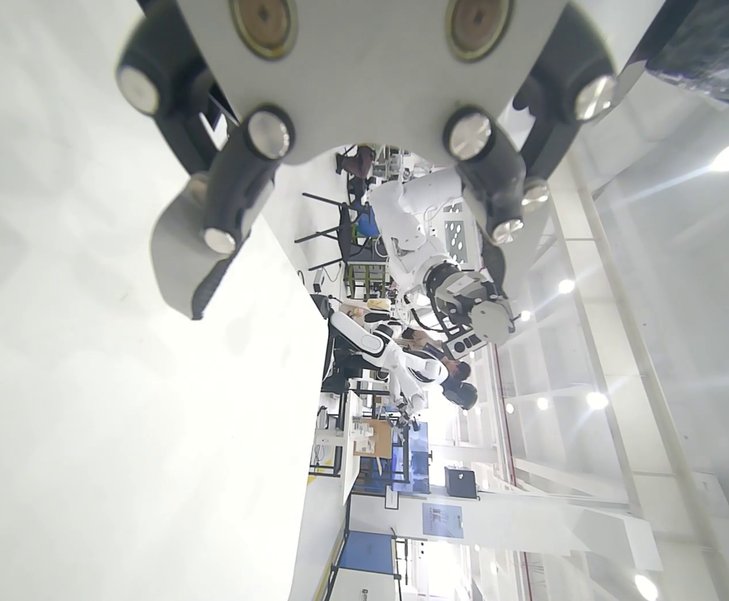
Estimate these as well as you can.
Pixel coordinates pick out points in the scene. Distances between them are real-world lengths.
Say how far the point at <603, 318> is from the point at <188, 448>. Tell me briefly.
The distance is about 3.9 m.
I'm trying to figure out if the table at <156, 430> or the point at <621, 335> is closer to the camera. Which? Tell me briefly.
Closer: the table at <156, 430>
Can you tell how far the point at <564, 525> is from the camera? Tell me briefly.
The camera is 3.2 m from the point at <564, 525>.
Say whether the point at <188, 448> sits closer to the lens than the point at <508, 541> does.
yes
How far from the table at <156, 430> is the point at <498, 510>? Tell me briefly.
Roughly 4.6 m in a straight line.
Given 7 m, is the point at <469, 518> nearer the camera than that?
yes
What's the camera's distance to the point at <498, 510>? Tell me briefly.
The camera is 3.4 m from the point at <498, 510>.
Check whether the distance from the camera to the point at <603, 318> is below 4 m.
yes
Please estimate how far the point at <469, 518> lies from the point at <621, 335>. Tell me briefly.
It comes to 3.0 m.
